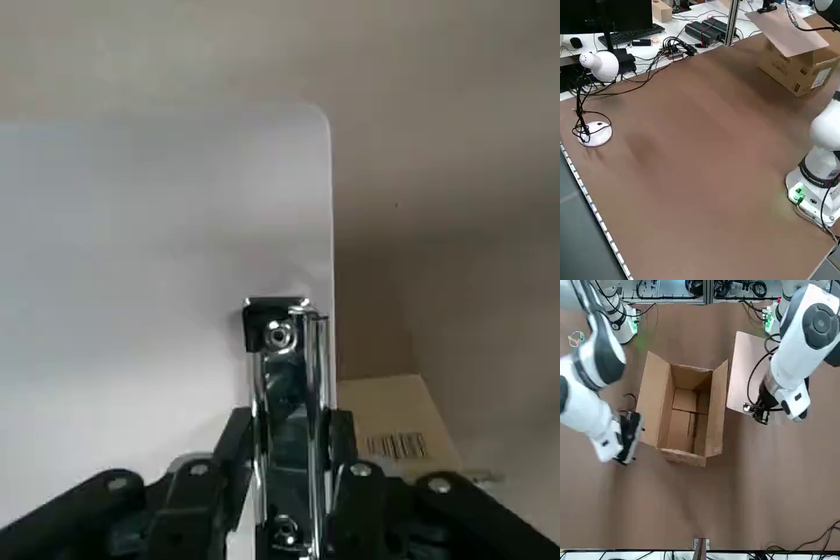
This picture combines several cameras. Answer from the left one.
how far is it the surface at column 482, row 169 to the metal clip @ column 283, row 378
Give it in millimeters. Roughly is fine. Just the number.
450
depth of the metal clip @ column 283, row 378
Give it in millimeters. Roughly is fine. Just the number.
141
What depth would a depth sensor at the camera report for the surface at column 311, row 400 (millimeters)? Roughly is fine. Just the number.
141
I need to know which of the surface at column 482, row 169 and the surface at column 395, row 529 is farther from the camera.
surface at column 482, row 169
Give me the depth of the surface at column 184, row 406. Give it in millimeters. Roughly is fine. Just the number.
162
